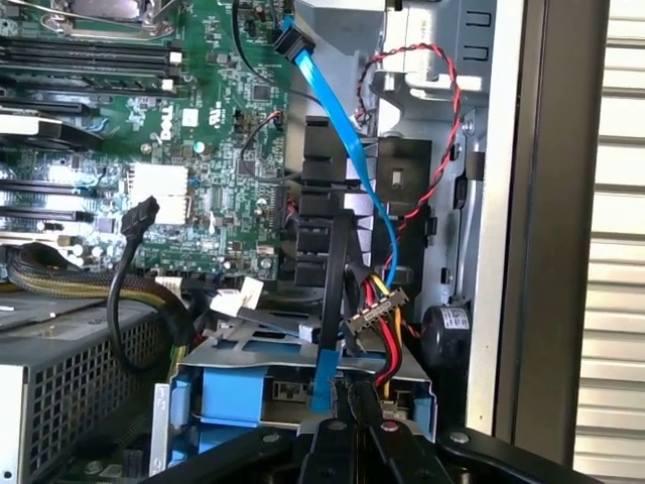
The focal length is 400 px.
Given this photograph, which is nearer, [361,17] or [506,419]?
[506,419]

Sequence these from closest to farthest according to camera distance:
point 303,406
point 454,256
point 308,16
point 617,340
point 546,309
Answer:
point 546,309 → point 303,406 → point 454,256 → point 308,16 → point 617,340

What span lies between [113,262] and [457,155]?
0.846 feet

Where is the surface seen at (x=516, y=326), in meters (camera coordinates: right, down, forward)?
(0.077, 0.031, 0.155)

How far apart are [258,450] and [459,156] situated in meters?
0.180

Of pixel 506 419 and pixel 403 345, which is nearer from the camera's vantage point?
pixel 506 419

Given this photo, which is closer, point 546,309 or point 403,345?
point 546,309

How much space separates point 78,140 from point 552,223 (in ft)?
0.912

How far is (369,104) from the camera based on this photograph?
0.242m

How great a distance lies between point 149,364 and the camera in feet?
0.872

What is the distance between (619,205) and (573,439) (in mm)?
245

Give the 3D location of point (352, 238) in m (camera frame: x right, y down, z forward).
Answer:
(0.014, -0.004, 0.186)

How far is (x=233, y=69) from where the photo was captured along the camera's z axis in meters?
0.302

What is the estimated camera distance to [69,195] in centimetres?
30.4

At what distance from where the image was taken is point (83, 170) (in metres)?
0.305

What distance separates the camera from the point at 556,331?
6.05 inches

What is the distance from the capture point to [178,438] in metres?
0.176

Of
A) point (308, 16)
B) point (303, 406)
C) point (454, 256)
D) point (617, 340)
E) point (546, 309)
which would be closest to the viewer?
point (546, 309)

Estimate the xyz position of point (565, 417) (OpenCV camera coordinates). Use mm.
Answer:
(96, 68, 155)

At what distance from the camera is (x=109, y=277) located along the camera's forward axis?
0.762 ft

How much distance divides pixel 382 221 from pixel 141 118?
210mm

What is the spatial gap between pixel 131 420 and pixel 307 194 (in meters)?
0.164

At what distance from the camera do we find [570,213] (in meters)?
0.153
